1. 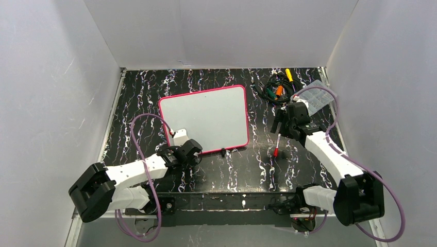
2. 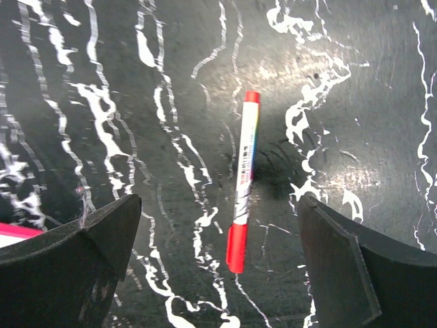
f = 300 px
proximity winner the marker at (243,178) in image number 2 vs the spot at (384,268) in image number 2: The spot at (384,268) in image number 2
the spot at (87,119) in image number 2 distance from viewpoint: 0.25 m
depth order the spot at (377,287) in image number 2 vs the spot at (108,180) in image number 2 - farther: The spot at (108,180) in image number 2
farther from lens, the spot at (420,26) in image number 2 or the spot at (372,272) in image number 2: The spot at (420,26) in image number 2
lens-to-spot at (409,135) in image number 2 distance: 0.20 m
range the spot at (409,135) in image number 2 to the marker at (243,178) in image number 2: 0.12 m
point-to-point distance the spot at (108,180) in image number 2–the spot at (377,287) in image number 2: 0.23 m
